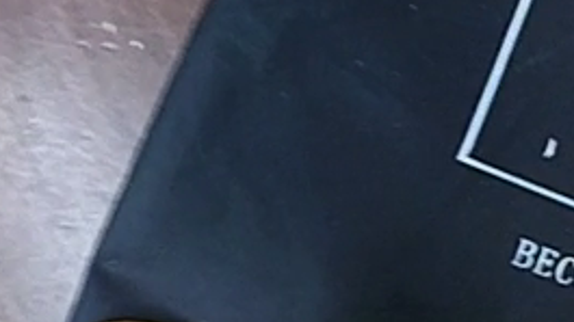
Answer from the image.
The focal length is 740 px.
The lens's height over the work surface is 7.4 inches.
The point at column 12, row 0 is 0.0 inches above the work surface.
